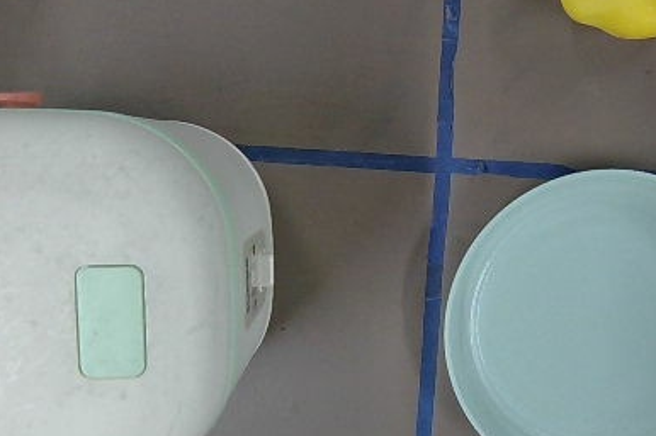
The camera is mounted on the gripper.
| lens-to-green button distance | 31 cm. |
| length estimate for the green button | 4 cm. |
